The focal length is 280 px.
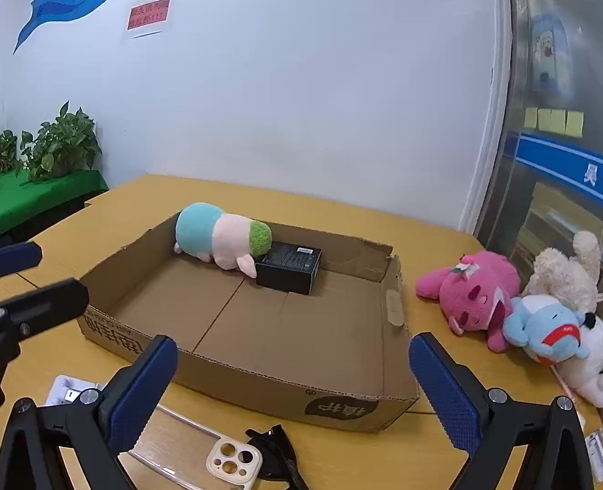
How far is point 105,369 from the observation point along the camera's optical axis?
0.273 m

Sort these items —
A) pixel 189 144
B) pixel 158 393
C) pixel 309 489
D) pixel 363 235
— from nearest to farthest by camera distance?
pixel 158 393 < pixel 309 489 < pixel 363 235 < pixel 189 144

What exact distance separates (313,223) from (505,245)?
68.6cm

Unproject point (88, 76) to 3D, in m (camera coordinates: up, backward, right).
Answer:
(0.848, -0.894, -1.038)

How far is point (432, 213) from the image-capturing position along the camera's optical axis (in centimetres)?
95.3

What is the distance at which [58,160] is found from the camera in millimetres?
868

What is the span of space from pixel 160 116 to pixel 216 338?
3.279 feet

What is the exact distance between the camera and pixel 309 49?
778mm

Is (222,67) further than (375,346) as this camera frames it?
Yes

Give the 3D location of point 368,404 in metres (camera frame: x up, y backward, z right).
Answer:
(-0.150, -0.229, 0.065)

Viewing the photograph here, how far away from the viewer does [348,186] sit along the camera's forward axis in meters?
0.973

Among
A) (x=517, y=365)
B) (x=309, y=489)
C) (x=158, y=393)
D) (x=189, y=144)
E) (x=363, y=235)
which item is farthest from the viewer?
(x=189, y=144)

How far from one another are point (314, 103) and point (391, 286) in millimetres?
685

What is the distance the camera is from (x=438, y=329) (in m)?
0.446

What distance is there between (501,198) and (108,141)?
1.686m

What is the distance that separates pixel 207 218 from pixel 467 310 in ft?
1.585

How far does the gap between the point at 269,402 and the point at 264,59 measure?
3.240 feet

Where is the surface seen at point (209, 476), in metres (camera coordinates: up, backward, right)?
(-0.227, -0.195, -0.088)

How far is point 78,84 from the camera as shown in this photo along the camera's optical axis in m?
0.913

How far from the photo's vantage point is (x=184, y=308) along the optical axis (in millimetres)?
403

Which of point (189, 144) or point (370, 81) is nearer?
point (370, 81)

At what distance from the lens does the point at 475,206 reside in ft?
2.944

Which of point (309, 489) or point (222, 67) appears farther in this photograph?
point (222, 67)
